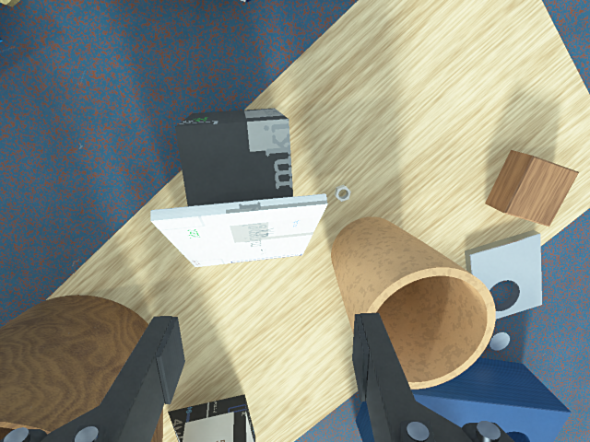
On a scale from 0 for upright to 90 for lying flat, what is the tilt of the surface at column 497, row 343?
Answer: 90 degrees
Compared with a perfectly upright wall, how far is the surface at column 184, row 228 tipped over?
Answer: 36 degrees
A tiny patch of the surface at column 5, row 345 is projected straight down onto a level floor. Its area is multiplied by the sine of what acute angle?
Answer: 9 degrees
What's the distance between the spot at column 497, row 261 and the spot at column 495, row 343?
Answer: 9 centimetres
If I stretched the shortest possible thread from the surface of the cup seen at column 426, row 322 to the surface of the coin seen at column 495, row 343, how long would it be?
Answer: 12 centimetres
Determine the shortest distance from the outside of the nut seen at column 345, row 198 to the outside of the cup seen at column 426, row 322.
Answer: 2 centimetres
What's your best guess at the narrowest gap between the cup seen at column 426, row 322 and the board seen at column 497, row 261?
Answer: 5 centimetres
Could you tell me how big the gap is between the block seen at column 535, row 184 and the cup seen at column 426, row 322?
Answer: 6 centimetres
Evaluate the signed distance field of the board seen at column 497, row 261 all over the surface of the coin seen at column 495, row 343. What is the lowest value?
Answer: 2 centimetres
